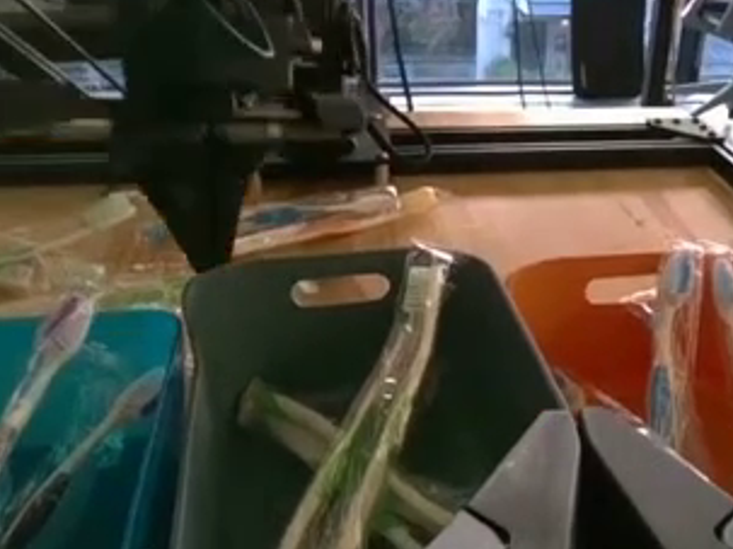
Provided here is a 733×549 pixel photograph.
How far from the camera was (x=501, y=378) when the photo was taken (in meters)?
0.343

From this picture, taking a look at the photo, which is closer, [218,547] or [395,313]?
[218,547]

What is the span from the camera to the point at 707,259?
0.367 metres

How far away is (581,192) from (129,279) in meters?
0.364

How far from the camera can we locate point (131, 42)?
394 mm

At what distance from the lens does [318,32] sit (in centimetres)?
62.9

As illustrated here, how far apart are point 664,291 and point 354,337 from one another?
156 millimetres

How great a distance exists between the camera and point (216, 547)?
1.059 feet

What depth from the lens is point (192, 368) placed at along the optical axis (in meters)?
0.368

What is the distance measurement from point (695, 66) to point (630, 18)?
46.5 cm

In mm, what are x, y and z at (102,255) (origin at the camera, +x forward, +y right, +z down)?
(565, -171, -12)

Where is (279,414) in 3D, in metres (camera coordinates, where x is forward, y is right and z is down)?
(0.380, -0.039, 0.066)

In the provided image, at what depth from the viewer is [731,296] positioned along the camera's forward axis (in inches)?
13.88

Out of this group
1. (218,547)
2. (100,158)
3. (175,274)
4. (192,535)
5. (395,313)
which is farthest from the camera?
(100,158)

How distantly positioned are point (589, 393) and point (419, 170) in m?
0.349

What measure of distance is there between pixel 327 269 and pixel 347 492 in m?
0.124

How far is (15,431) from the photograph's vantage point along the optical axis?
353 mm

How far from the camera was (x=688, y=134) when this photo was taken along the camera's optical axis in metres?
0.730

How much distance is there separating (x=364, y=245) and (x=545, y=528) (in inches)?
20.09

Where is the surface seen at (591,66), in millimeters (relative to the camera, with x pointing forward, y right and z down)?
(3334, 983, -908)

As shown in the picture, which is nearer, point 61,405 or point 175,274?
point 61,405

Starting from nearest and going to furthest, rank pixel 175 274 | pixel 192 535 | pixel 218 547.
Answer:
pixel 192 535 → pixel 218 547 → pixel 175 274

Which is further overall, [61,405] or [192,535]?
[61,405]
